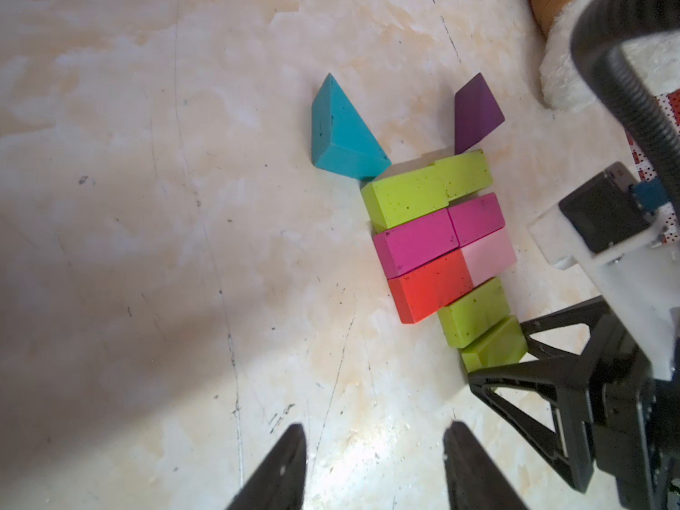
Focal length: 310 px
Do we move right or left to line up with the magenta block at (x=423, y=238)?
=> right
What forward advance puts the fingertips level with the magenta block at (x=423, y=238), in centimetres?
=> 13.1
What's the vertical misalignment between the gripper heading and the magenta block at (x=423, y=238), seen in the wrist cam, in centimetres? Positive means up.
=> 1.0
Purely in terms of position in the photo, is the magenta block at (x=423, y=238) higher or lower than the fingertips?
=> higher
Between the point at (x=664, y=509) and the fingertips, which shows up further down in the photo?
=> the point at (x=664, y=509)
